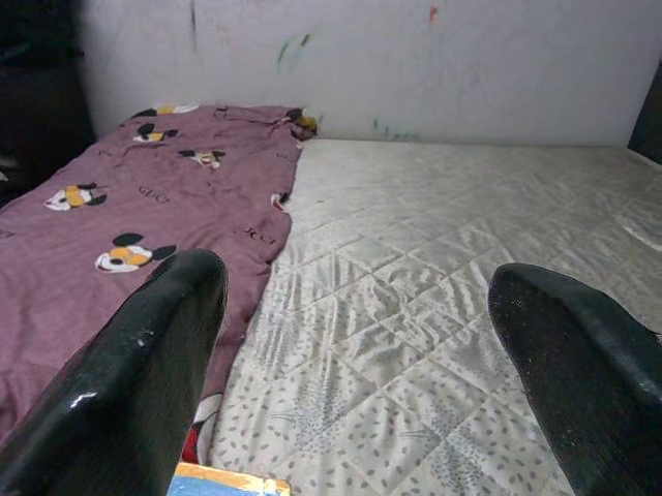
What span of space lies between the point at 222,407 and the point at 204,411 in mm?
37

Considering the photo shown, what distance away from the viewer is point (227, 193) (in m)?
0.946

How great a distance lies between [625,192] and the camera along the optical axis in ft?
3.490

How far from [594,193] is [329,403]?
919 millimetres

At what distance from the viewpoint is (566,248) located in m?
0.827

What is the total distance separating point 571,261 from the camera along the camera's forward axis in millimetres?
787

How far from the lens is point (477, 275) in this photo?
73.7 cm

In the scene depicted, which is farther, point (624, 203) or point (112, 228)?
point (624, 203)

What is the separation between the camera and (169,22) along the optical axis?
4.065ft

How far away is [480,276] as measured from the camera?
2.405 ft

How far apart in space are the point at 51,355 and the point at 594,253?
2.986ft

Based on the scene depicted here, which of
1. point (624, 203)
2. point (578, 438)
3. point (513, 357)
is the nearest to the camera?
point (578, 438)

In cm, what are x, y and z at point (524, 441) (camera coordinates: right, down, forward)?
(21.1, 21.2, 46.3)

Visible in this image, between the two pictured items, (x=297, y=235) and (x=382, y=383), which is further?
(x=297, y=235)

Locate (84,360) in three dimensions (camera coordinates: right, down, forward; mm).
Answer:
(-36, 16, 61)

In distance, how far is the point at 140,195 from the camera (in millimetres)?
929

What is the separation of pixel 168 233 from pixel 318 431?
504 mm

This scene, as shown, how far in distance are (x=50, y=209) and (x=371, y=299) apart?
0.707 meters

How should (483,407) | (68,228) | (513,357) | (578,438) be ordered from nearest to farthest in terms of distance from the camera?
(578,438)
(513,357)
(483,407)
(68,228)

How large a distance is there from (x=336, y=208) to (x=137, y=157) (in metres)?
0.557

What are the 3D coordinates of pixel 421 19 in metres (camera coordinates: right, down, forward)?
(0.257, -0.669, 1.222)

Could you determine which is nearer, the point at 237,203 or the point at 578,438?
the point at 578,438

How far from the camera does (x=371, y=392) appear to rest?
0.519m
